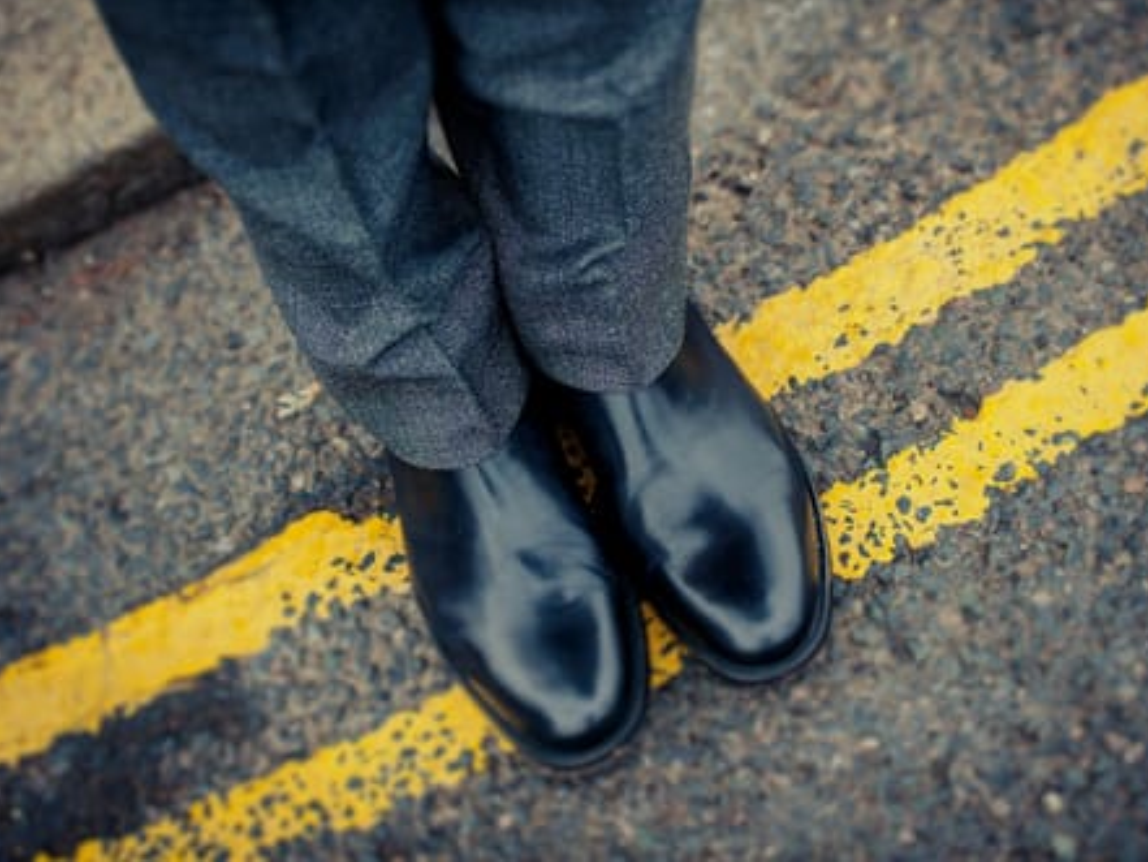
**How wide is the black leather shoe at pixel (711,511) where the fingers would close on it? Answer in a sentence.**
A grasp on the black leather shoe at pixel (711,511) requires a jaw opening of about 4.0 inches.

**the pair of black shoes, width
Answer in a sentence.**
The pair of black shoes has a width of 8.3 inches.

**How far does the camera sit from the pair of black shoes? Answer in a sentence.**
The pair of black shoes appears at a camera distance of 26.6 inches.

